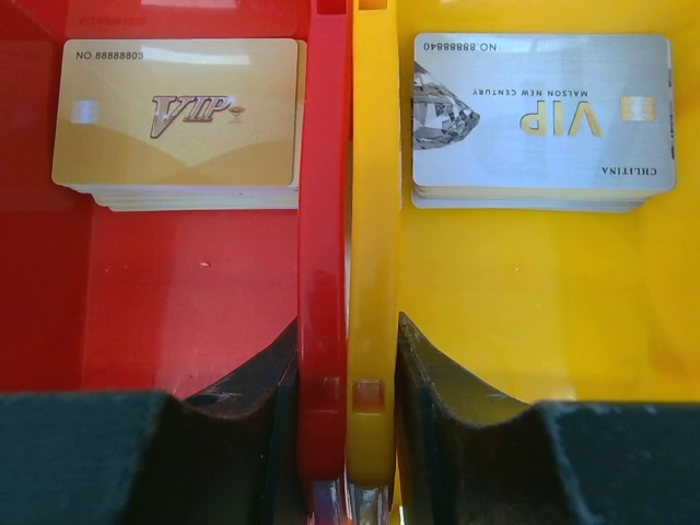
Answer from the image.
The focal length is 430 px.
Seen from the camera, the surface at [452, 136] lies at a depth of 0.147 metres.
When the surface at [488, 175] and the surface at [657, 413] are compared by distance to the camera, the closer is the surface at [657, 413].
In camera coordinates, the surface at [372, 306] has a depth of 0.089 metres.
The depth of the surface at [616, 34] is 0.149 metres.
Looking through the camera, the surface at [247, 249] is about 0.171 metres away.
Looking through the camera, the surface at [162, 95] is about 0.152 metres away.
